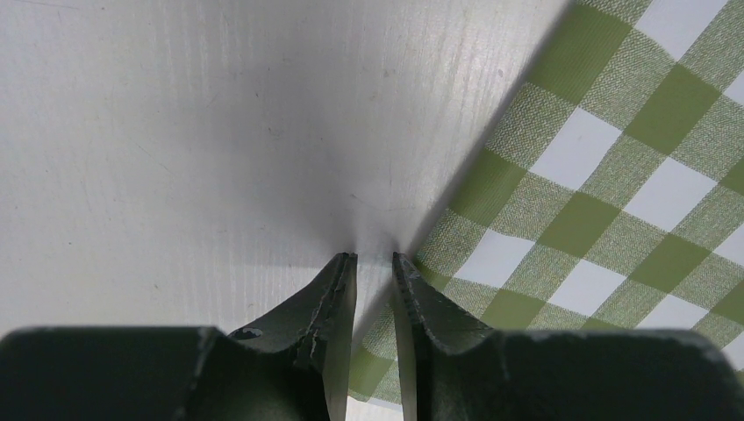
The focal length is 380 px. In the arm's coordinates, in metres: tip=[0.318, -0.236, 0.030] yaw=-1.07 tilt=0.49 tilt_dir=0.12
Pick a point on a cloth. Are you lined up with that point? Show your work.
Cloth: pixel (587, 234)
Where the gripper would land: (375, 243)
Gap right in the image: about 0.087 m
Gap up in the image: about 0.003 m
Image right, in the arm's axes = (cos(yaw), sin(yaw)) = (cos(-1.07), sin(-1.07)) = (0.480, -0.877)
Image up, in the arm's axes = (-sin(yaw), cos(yaw)) = (0.877, 0.480)
Move = gap right * image right + gap up * image up = 0.087 * (0.480, -0.877) + 0.003 * (0.877, 0.480) = (0.044, -0.075) m
Goal = tip + move = (0.318, -0.236) + (0.044, -0.075) = (0.362, -0.311) m
Length of the move = sqrt(0.044^2 + (-0.075)^2) = 0.087 m
Lined up (within 0.02 m)? 0.087 >= 0.02, so no
